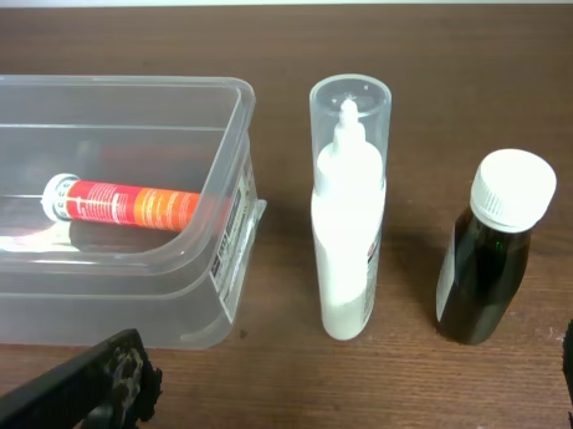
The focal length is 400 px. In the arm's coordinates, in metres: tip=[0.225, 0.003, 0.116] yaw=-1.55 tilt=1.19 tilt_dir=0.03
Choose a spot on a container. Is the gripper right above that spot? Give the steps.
Container: pixel (52, 281)
Where the gripper would land: below the image
Offset right in the image ≈ -0.121 m
Offset up in the image ≈ 0.051 m
Image right, in the arm's axes = (cos(yaw), sin(yaw)) = (cos(-1.55), sin(-1.55)) = (0.021, -1.000)
Image up, in the arm's axes = (-sin(yaw), cos(yaw)) = (1.000, 0.021)
Move = offset right × image right + offset up × image up = -0.121 × (0.021, -1.000) + 0.051 × (1.000, 0.021) = (0.048, 0.122) m
Target = tip + move = (0.225, 0.003) + (0.048, 0.122) = (0.273, 0.125) m
Distance to move = √(0.048² + 0.122²) = 0.131 m
Lined up (within 0.02 m)? 0.131 ≥ 0.02, so no
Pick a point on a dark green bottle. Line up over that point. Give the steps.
Dark green bottle: pixel (513, 184)
Where the gripper would land: below the image
Offset right in the image ≈ 0.067 m
Offset up in the image ≈ 0.072 m
Image right, in the arm's axes = (cos(yaw), sin(yaw)) = (cos(-1.55), sin(-1.55)) = (0.021, -1.000)
Image up, in the arm's axes = (-sin(yaw), cos(yaw)) = (1.000, 0.021)
Move = offset right × image right + offset up × image up = 0.067 × (0.021, -1.000) + 0.072 × (1.000, 0.021) = (0.073, -0.065) m
Target = tip + move = (0.225, 0.003) + (0.073, -0.065) = (0.298, -0.062) m
Distance to move = √(0.073² + (-0.065)²) = 0.098 m
Lined up before the move (within 0.02 m)? 0.098 ≥ 0.02, so no
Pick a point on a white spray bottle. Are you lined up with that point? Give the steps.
White spray bottle: pixel (351, 97)
Where the gripper would land: below the image
Offset right in the image ≈ 0.004 m
Offset up in the image ≈ 0.091 m
Image right, in the arm's axes = (cos(yaw), sin(yaw)) = (cos(-1.55), sin(-1.55)) = (0.021, -1.000)
Image up, in the arm's axes = (-sin(yaw), cos(yaw)) = (1.000, 0.021)
Move = offset right × image right + offset up × image up = 0.004 × (0.021, -1.000) + 0.091 × (1.000, 0.021) = (0.091, -0.002) m
Target = tip + move = (0.225, 0.003) + (0.091, -0.002) = (0.316, 0.001) m
Distance to move = √(0.091² + (-0.002)²) = 0.091 m
Lined up (within 0.02 m)? 0.091 ≥ 0.02, so no
